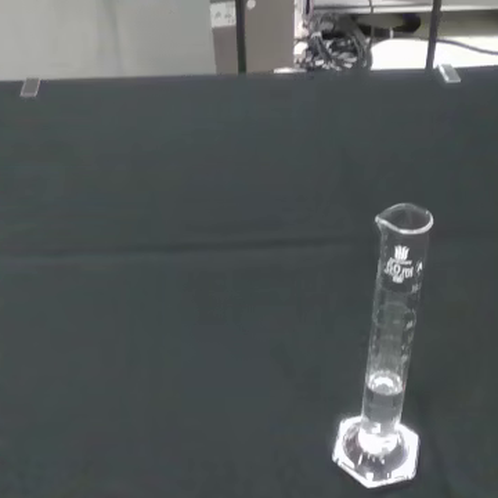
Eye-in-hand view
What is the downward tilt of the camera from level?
About 38 deg
